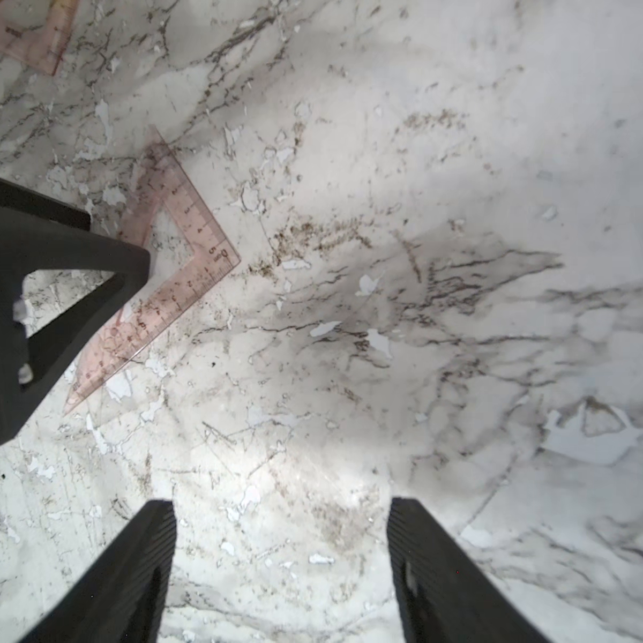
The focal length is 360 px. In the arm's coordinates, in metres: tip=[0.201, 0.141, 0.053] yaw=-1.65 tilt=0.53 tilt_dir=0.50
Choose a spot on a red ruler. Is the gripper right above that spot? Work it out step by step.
Red ruler: at (164, 188)
Going straight down, the gripper lands at: (312, 452)
Offset right in the picture ≈ -0.066 m
Offset up in the picture ≈ 0.102 m
Picture right, in the arm's axes = (cos(yaw), sin(yaw)) = (cos(-1.65), sin(-1.65)) = (-0.079, -0.997)
Picture up, in the arm's axes = (-sin(yaw), cos(yaw)) = (0.997, -0.079)
Move = offset right × picture right + offset up × picture up = -0.066 × (-0.079, -0.997) + 0.102 × (0.997, -0.079) = (0.107, 0.058) m
Goal = tip + move = (0.201, 0.141) + (0.107, 0.058) = (0.308, 0.199) m
Length of the move = √(0.107² + 0.058²) = 0.122 m
Lined up (within 0.02 m)? 0.122 ≥ 0.02, so no
